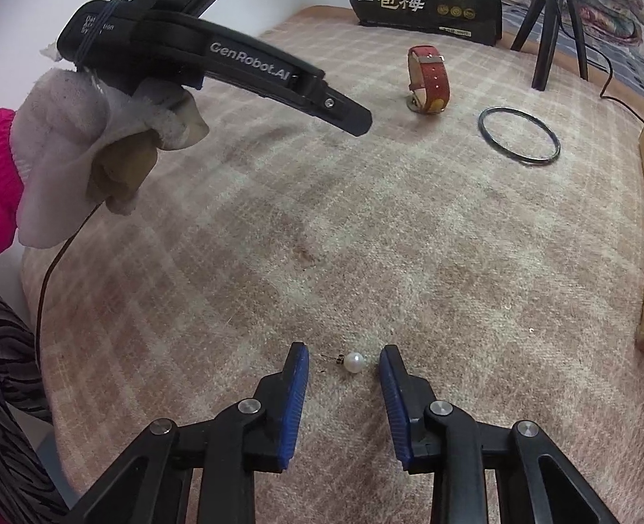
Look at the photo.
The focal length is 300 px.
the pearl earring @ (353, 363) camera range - 5 inches
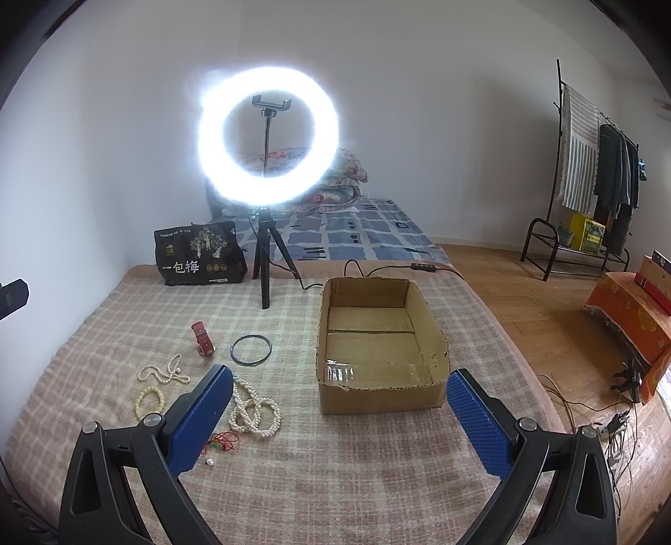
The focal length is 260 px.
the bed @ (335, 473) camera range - 9 inches
